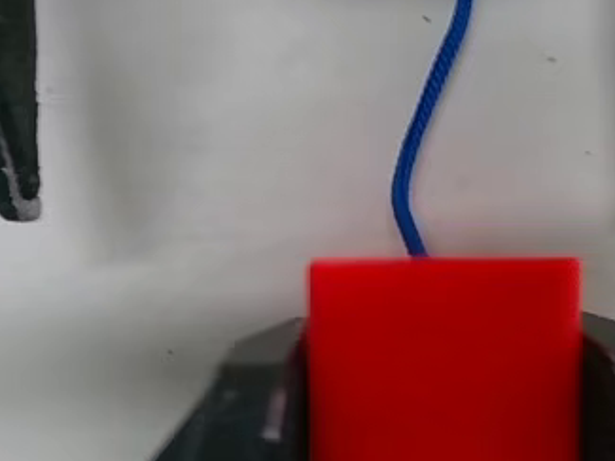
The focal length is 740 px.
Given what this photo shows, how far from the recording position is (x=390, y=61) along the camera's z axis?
0.110 meters

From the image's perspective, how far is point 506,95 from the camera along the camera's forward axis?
10.6 centimetres

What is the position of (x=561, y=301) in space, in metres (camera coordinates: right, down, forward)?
(0.028, 0.008, 0.081)

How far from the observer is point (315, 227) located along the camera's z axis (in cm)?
10.8

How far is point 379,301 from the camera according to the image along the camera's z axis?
0.083 meters

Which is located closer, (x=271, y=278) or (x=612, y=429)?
(x=612, y=429)

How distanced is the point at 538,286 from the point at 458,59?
0.135ft

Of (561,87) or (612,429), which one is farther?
(561,87)

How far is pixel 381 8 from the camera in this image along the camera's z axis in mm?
111

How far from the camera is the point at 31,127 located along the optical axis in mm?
88

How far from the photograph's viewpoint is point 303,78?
11.1 centimetres

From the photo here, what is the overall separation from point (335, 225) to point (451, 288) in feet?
0.096

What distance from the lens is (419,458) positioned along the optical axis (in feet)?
0.265

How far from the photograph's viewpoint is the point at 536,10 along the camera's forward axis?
107 millimetres

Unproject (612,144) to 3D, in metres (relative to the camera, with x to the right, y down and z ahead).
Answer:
(0.043, -0.012, 0.104)

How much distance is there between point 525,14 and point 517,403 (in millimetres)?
58

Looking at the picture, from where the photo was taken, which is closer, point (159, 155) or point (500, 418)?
point (500, 418)

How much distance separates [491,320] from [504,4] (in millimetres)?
51

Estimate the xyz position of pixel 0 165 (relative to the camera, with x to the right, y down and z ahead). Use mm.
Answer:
(-34, -7, 86)

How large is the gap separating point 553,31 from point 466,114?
18mm
